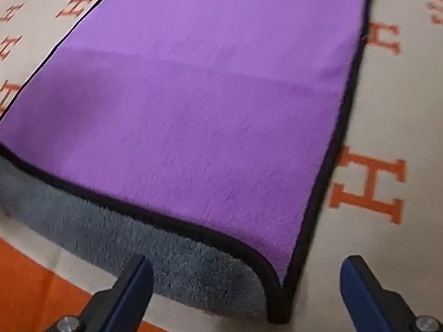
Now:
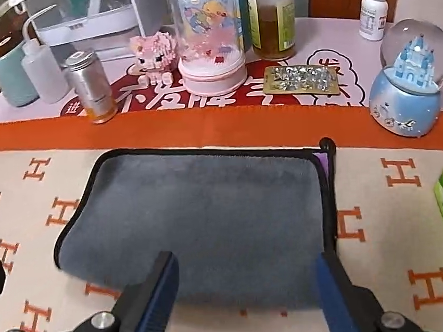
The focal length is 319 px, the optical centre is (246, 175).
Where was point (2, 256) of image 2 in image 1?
[3, 48]
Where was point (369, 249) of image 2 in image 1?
[404, 63]
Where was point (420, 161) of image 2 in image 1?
out of view
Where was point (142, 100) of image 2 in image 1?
out of view
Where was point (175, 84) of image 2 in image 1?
out of view
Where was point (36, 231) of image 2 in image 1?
[44, 23]
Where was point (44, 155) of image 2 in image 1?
out of view
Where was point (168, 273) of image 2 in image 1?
on the gripper
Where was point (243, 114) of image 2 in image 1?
out of view
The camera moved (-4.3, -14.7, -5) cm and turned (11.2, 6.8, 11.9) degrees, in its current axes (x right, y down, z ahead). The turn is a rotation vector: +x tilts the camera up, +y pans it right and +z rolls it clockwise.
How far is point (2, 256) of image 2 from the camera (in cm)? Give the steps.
In image 1: (3, 48)
Lens distortion: too large to triangulate
Estimated depth: about 33.4 cm
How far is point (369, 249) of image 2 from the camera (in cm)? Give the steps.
In image 1: (404, 63)
Lens distortion: too large to triangulate
Estimated depth: about 31.2 cm
